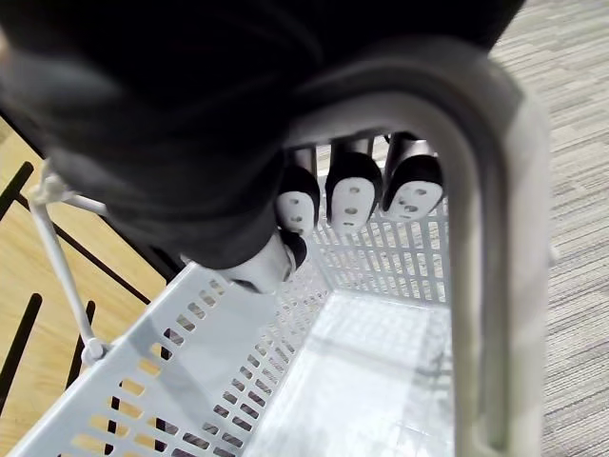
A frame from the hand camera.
I need to know: is the spot at (538, 71) nearer the camera than the spot at (429, 283) is? Write 1 for yes and 0 for no.
Answer:
0
Along the viewing direction, how far away is the spot at (496, 373) (centimeters)? Round it. Leave out the unit.
Answer:
5
What's the straight distance from the spot at (429, 283) over to the spot at (257, 439) (centimeters)? Round it. Leave out the unit.
Answer:
25
what is distance between the spot at (292, 244) and the spot at (481, 131)
Give it in centimeters. Round it. Leave out the unit.
Answer:
8
what is distance of the spot at (481, 131) to the camera
Give it in centimeters. Round it. Leave out the unit.
Answer:
5
depth from camera for the spot at (257, 439)
Give it in centimeters. Round it. Leave out the unit.
Answer:
30
Could you estimate how much farther the spot at (596, 384) is from the camera than the spot at (292, 244) (centimeters)? Round it. Leave out the unit.
Answer:
30
